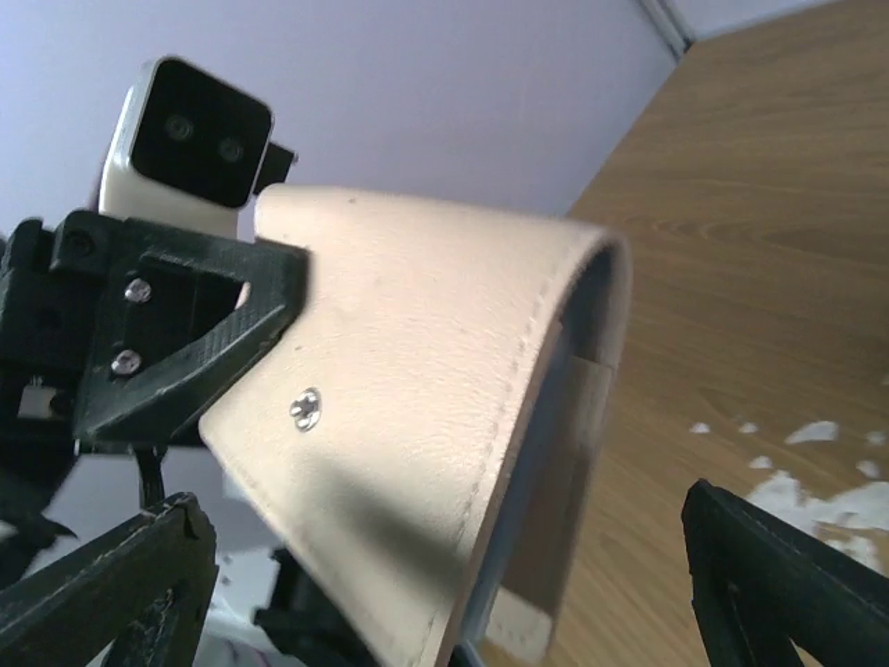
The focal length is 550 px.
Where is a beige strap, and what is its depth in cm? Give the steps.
Position in the image: (442, 306)
Edges: (354, 624), (453, 204)
Apparent size = sqrt((453 - 354)^2 + (624 - 204)^2) = 432 px
Real size ≈ 7.4 cm
Distance from the camera = focal length * real size / apparent size = 550 * 7.4 / 432 = 9.4 cm
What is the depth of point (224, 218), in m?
0.20
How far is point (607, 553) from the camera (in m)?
0.39
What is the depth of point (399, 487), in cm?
8.7
